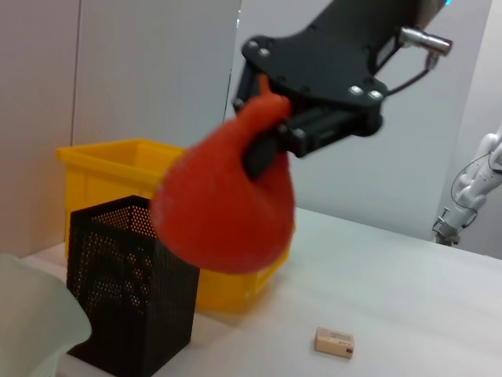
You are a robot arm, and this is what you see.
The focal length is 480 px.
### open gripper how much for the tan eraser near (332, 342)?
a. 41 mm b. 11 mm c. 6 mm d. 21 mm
d

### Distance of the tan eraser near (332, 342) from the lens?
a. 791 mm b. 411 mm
b

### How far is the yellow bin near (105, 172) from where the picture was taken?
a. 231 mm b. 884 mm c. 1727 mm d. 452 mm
d

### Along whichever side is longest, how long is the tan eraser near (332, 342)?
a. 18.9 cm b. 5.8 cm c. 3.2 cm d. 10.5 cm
c

